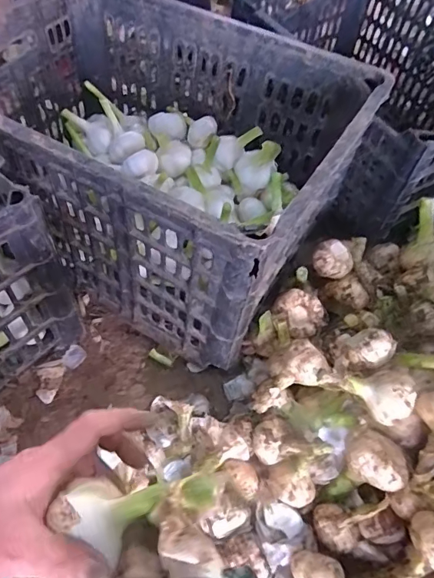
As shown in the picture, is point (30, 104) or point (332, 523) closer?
point (332, 523)

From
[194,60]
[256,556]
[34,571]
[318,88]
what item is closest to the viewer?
[34,571]

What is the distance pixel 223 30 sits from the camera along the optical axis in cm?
59.8

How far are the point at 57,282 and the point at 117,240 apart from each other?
84 mm

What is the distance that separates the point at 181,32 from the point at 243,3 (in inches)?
7.49

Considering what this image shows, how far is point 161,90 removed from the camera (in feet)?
2.328

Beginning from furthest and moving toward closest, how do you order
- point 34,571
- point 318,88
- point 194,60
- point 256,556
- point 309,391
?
point 194,60 → point 318,88 → point 309,391 → point 256,556 → point 34,571

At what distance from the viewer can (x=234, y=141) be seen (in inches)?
26.04

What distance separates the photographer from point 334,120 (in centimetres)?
60.7

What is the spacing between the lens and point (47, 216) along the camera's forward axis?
1.758 ft

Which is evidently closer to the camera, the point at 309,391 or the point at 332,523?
the point at 332,523

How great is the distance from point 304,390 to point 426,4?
69.4cm

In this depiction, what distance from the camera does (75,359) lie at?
0.581 meters

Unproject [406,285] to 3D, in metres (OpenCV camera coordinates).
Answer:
(0.241, -0.003, 0.586)

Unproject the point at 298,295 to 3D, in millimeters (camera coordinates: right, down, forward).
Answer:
(99, 10, 551)

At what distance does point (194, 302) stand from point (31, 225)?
0.199 meters

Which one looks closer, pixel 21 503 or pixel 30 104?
pixel 21 503

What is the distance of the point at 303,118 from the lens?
0.627m

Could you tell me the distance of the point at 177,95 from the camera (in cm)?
70.7

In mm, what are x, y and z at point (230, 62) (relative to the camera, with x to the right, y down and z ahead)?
(16, -317, 628)

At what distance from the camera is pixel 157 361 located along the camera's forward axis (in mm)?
581

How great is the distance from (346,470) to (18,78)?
68.2 cm

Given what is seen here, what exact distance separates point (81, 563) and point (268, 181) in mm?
559
